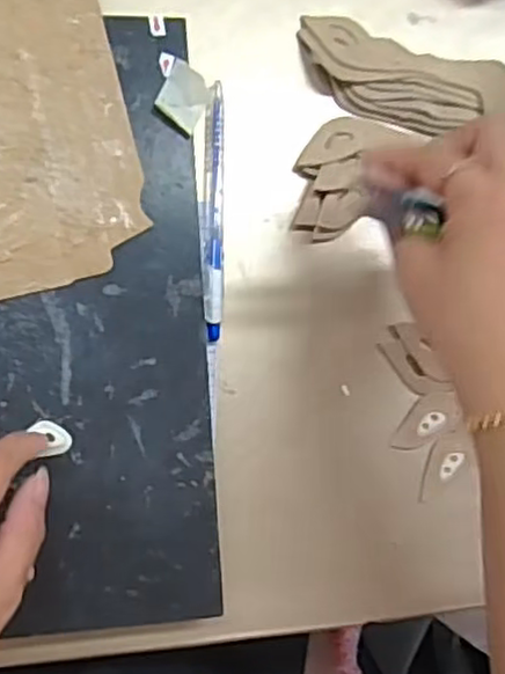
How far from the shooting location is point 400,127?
18.15 inches

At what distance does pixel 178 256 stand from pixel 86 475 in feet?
0.390

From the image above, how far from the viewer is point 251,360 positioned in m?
0.427

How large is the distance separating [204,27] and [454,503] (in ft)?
0.969

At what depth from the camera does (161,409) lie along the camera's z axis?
1.257 feet

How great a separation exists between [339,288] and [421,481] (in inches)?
4.60

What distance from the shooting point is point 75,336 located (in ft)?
1.225

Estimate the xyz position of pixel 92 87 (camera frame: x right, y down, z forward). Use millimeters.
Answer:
(-80, -122, 383)

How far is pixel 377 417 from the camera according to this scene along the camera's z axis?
1.459 feet

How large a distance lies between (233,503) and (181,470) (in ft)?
0.162

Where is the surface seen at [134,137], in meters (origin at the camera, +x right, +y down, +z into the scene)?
(-0.060, -0.098, 0.389)

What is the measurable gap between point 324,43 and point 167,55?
0.306 feet

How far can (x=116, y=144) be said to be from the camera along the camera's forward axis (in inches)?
15.13

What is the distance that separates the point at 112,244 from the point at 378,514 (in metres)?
0.209

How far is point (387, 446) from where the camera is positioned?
1.462 feet

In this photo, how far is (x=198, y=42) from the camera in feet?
1.412

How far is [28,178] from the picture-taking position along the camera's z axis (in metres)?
0.369

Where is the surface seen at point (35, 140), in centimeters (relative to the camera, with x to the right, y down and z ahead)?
(-10.6, -9.4, 37.2)
